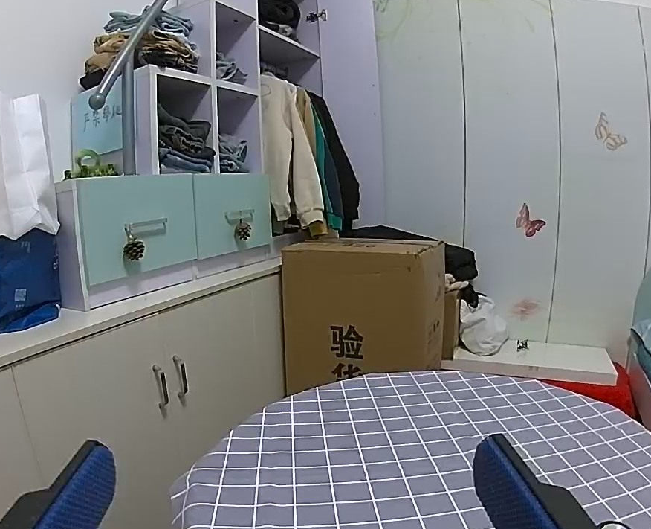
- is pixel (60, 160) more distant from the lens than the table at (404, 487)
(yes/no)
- Yes.
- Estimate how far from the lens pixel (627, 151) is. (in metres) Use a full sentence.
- Looking through the camera, pixel (627, 151) is about 1.506 metres away.
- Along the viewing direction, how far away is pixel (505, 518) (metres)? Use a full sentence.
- The camera is separated from pixel (505, 518) by 0.085 metres.
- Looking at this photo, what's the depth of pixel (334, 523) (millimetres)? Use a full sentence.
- Pixel (334, 523) appears at a camera distance of 368 millimetres.
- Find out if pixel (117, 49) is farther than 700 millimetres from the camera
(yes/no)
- Yes.
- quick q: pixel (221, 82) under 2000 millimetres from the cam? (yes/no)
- Yes.
